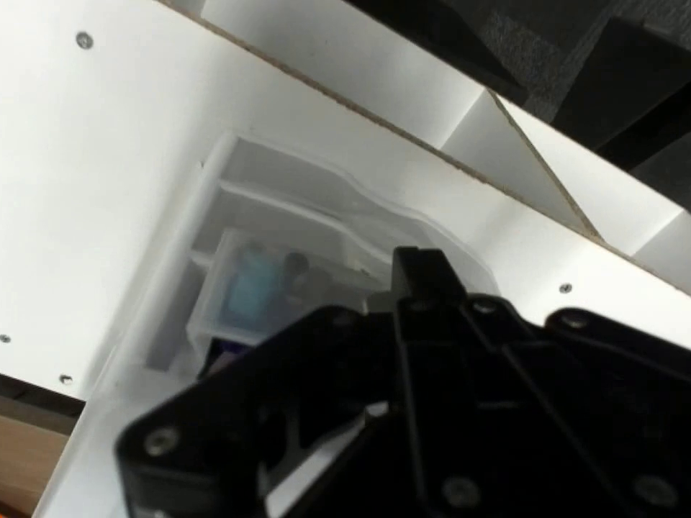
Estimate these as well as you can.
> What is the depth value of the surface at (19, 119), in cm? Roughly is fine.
26 cm
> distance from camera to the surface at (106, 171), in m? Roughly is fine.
0.28 m
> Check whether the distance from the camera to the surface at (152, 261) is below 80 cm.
Yep
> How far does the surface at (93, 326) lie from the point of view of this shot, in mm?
348 mm
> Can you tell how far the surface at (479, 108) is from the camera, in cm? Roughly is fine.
55 cm
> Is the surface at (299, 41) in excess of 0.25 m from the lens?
Yep
